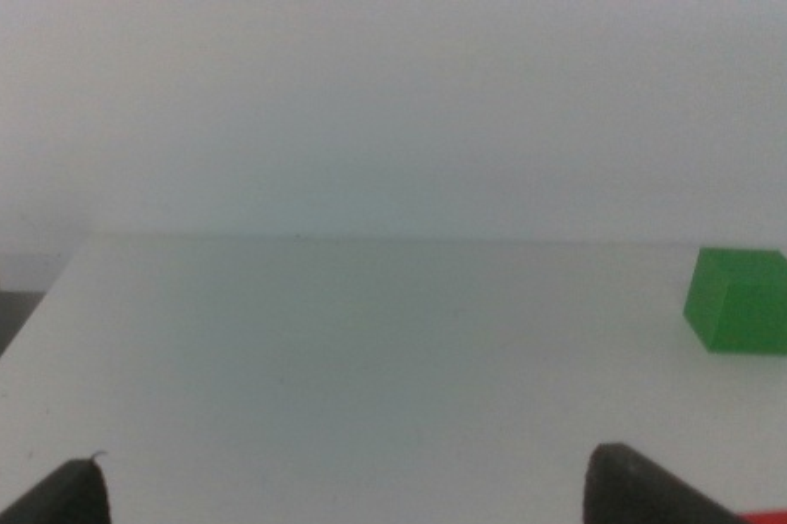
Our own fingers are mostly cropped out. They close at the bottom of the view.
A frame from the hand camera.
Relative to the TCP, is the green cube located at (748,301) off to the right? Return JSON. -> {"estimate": true}
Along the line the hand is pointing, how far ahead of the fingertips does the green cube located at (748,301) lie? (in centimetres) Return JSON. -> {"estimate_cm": 33.6}
